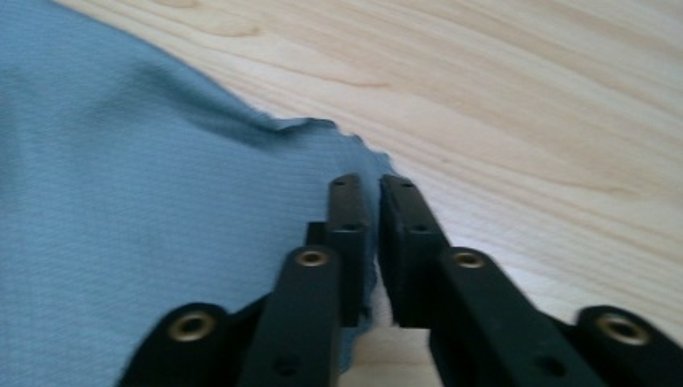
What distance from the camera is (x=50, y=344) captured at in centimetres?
9.1

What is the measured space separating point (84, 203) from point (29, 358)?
0.042 metres

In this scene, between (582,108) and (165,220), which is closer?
(165,220)

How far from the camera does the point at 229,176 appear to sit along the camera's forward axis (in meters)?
0.114

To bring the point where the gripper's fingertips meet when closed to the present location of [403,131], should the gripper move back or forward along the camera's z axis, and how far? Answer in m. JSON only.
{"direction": "forward", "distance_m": 0.035}

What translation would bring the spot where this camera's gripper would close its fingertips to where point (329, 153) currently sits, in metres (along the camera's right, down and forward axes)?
(-0.013, -0.020, 0.008)

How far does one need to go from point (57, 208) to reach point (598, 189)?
196 mm

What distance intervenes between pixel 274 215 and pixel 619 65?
0.621 feet

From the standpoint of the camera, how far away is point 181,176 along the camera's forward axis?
0.368 feet

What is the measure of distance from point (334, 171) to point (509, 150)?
81mm

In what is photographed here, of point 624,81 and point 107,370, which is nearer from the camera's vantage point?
point 107,370

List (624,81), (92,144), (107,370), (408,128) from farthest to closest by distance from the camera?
(624,81) → (408,128) → (92,144) → (107,370)

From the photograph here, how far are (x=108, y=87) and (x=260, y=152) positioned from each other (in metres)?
0.061

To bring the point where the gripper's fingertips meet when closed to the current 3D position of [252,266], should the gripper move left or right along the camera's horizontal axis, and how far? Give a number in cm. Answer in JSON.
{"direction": "left", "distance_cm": 3.5}

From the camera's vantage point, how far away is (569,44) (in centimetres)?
17.8

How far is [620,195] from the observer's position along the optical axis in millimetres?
145

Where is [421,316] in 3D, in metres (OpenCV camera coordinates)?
(0.018, 0.028, 0.079)

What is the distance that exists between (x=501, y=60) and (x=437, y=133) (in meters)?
0.057

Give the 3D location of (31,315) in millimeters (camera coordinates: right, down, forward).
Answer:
(-82, 32, 92)

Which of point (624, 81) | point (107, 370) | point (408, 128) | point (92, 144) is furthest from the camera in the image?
point (624, 81)

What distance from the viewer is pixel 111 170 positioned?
0.111 meters

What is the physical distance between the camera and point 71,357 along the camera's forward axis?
92mm

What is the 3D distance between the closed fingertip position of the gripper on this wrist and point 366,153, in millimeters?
24

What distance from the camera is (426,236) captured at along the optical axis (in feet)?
0.248

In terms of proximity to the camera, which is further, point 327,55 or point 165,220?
point 327,55

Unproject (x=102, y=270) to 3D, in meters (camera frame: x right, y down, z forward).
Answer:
(-0.067, 0.022, 0.097)

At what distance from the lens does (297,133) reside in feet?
0.415
